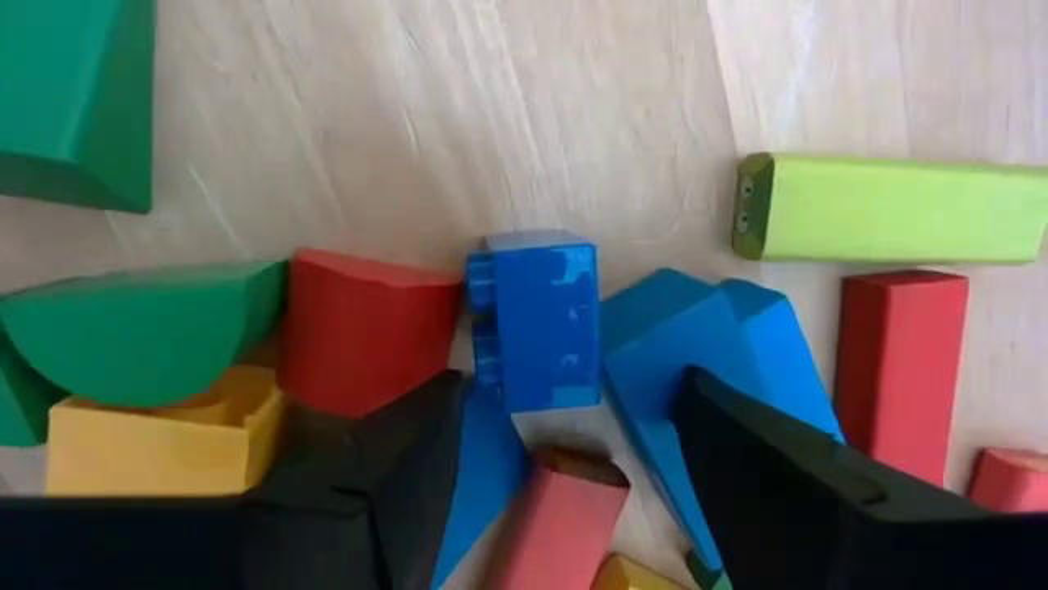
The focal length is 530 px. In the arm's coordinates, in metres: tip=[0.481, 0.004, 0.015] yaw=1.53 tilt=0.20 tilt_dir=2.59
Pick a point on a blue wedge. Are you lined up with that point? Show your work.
Blue wedge: pixel (704, 354)
Going straight down, the gripper lands at: (577, 387)
Gap right in the picture ~ 0.025 m
Gap up in the picture ~ 0.009 m
Picture right, in the arm's axes = (cos(yaw), sin(yaw)) = (cos(1.53), sin(1.53)) = (0.041, 0.999)
Picture up, in the arm's axes = (-sin(yaw), cos(yaw)) = (-0.999, 0.041)
Move = gap right * picture right + gap up * picture up = 0.025 * (0.041, 0.999) + 0.009 * (-0.999, 0.041) = (-0.008, 0.025) m
Target = tip + move = (0.481, 0.004) + (-0.008, 0.025) = (0.473, 0.029) m
Distance to move = sqrt((-0.008)**2 + 0.025**2) = 0.026 m
Lined up (within 0.02 m)? 0.026 >= 0.02, so no
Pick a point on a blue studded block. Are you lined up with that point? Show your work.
Blue studded block: pixel (536, 320)
Going straight down, the gripper lands at: (577, 387)
Gap right in the picture ~ -0.010 m
Gap up in the picture ~ 0.018 m
Picture right, in the arm's axes = (cos(yaw), sin(yaw)) = (cos(1.53), sin(1.53)) = (0.041, 0.999)
Picture up, in the arm's axes = (-sin(yaw), cos(yaw)) = (-0.999, 0.041)
Move = gap right * picture right + gap up * picture up = -0.010 * (0.041, 0.999) + 0.018 * (-0.999, 0.041) = (-0.018, -0.009) m
Target = tip + move = (0.481, 0.004) + (-0.018, -0.009) = (0.463, -0.005) m
Distance to move = sqrt((-0.018)**2 + (-0.009)**2) = 0.02012 m
Lined up (within 0.02 m)? 0.02012 >= 0.02, so no
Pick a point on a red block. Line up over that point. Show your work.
Red block: pixel (364, 333)
Going straight down, the gripper lands at: (577, 387)
Gap right in the picture ~ -0.041 m
Gap up in the picture ~ 0.014 m
Picture right, in the arm's axes = (cos(yaw), sin(yaw)) = (cos(1.53), sin(1.53)) = (0.041, 0.999)
Picture up, in the arm's axes = (-sin(yaw), cos(yaw)) = (-0.999, 0.041)
Move = gap right * picture right + gap up * picture up = -0.041 * (0.041, 0.999) + 0.014 * (-0.999, 0.041) = (-0.016, -0.040) m
Target = tip + move = (0.481, 0.004) + (-0.016, -0.040) = (0.465, -0.036) m
Distance to move = sqrt((-0.016)**2 + (-0.040)**2) = 0.043 m
Lined up before moving (within 0.02 m)? 0.043 >= 0.02, so no
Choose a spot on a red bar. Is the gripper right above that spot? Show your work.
Red bar: pixel (901, 369)
Going straight down, the gripper lands at: (577, 387)
Gap right in the picture ~ 0.082 m
Gap up in the picture ~ -0.002 m
Picture right, in the arm's axes = (cos(yaw), sin(yaw)) = (cos(1.53), sin(1.53)) = (0.041, 0.999)
Picture up, in the arm's axes = (-sin(yaw), cos(yaw)) = (-0.999, 0.041)
Move = gap right * picture right + gap up * picture up = 0.082 * (0.041, 0.999) + (-0.002) * (-0.999, 0.041) = (0.005, 0.082) m
Target = tip + move = (0.481, 0.004) + (0.005, 0.082) = (0.486, 0.086) m
Distance to move = sqrt(0.005**2 + 0.082**2) = 0.082 m
Lined up (within 0.02 m)? 0.082 >= 0.02, so no
